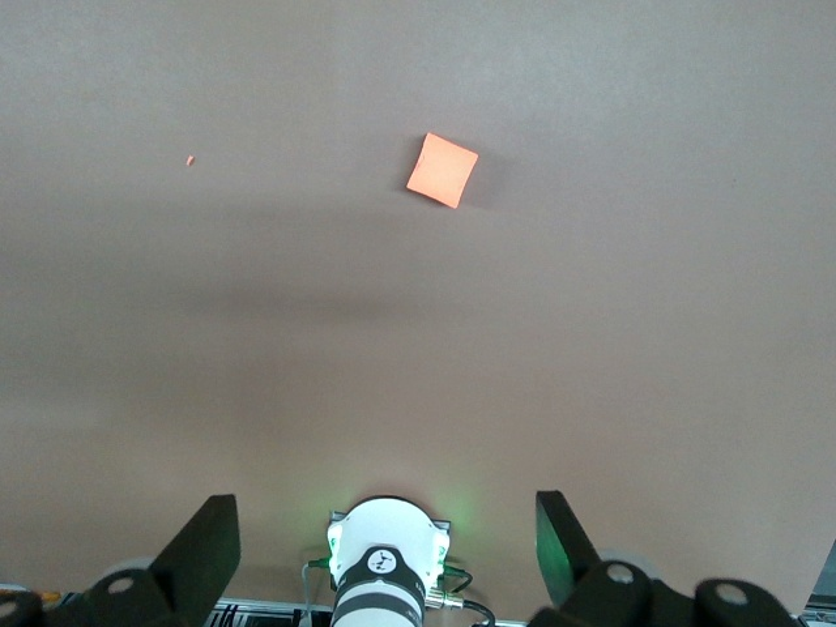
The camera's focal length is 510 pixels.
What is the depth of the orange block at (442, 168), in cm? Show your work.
True size ≈ 6.2 cm
Edges: (431, 197), (453, 144)
Apparent size = √((453 − 431)² + (197 − 144)²) = 57 px
Distance = focal length × true size ÷ apparent size = 510 × 6.2 ÷ 57 = 55.5 cm
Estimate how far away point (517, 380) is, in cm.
69.0
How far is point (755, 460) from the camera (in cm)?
71.4
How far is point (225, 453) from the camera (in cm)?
75.7
